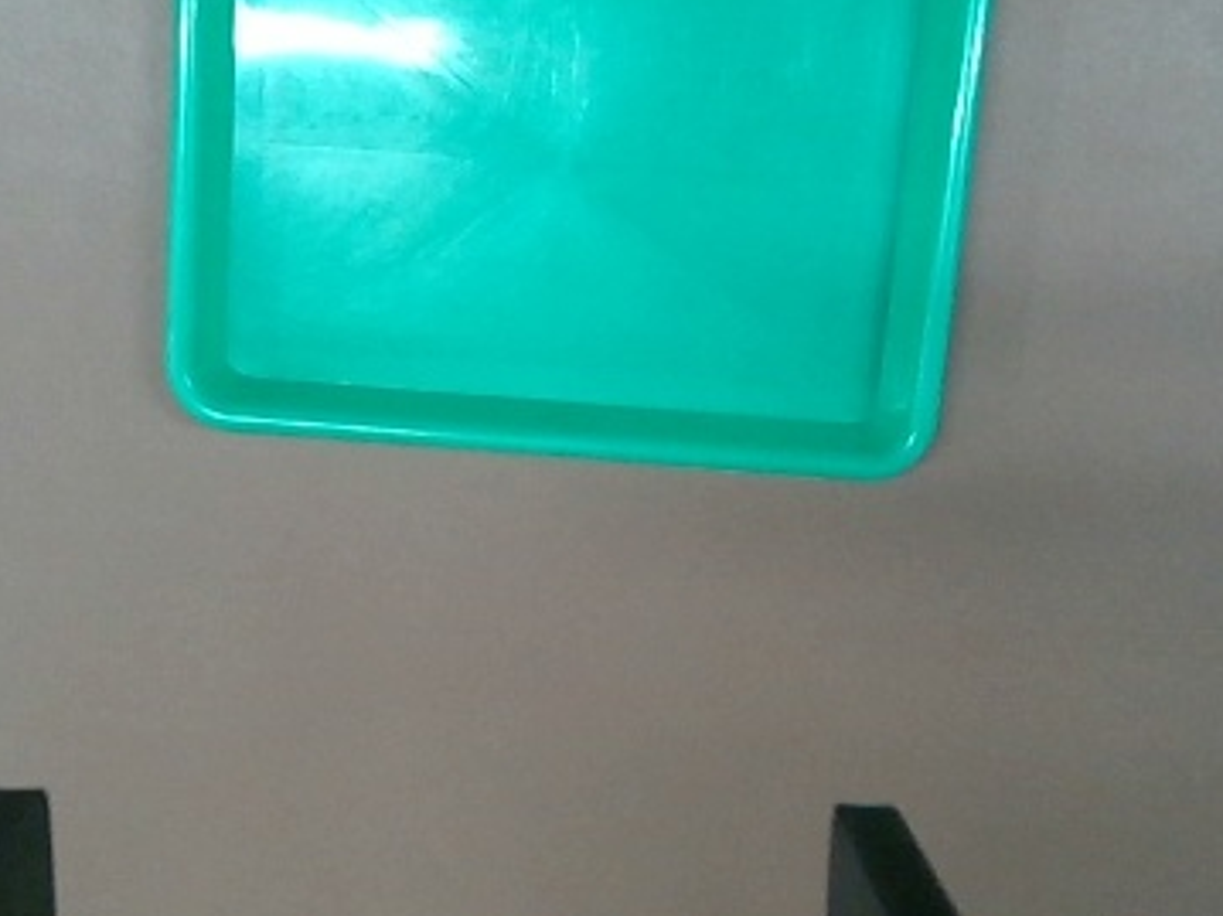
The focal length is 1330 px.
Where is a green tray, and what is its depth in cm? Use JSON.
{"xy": [570, 148], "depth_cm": 58.1}
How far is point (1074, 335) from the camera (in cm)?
59.0
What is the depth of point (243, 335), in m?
0.601
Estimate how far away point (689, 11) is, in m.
0.569
